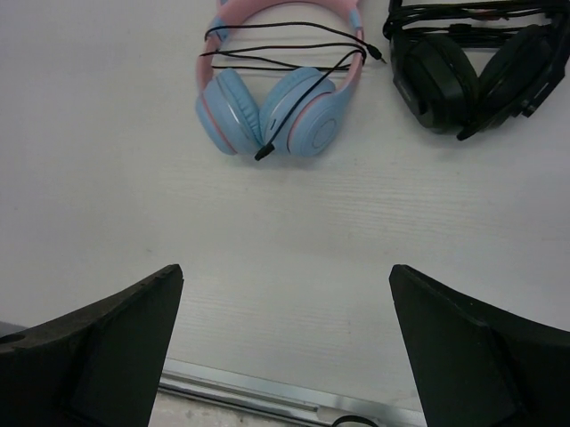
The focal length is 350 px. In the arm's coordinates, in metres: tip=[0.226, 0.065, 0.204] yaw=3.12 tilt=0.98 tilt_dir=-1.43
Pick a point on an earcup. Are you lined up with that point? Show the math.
Earcup: pixel (313, 115)
Where the gripper would land if lowered straight down: (336, 262)
Error right in the image ≈ -0.010 m
Error up in the image ≈ 0.131 m
Image right, in the arm's axes = (cos(yaw), sin(yaw)) = (cos(3.12), sin(3.12)) = (-1.000, 0.022)
Image up, in the arm's axes = (-sin(yaw), cos(yaw)) = (-0.022, -1.000)
Move = error right × image right + error up × image up = -0.010 × (-1.000, 0.022) + 0.131 × (-0.022, -1.000) = (0.007, -0.131) m
New position = tip + move = (0.226, 0.065) + (0.007, -0.131) = (0.233, -0.066) m
Distance to move = √(0.007² + (-0.131)²) = 0.131 m
Lined up (within 0.02 m)? 0.131 ≥ 0.02, so no
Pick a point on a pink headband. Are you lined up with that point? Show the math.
Pink headband: pixel (234, 12)
Where the gripper would land if lowered straight down: (336, 262)
Error right in the image ≈ -0.105 m
Error up in the image ≈ 0.281 m
Image right, in the arm's axes = (cos(yaw), sin(yaw)) = (cos(3.12), sin(3.12)) = (-1.000, 0.022)
Image up, in the arm's axes = (-sin(yaw), cos(yaw)) = (-0.022, -1.000)
Move = error right × image right + error up × image up = -0.105 × (-1.000, 0.022) + 0.281 × (-0.022, -1.000) = (0.099, -0.283) m
New position = tip + move = (0.226, 0.065) + (0.099, -0.283) = (0.325, -0.218) m
Distance to move = √(0.099² + (-0.283)²) = 0.300 m
Lined up (within 0.02 m)? 0.300 ≥ 0.02, so no
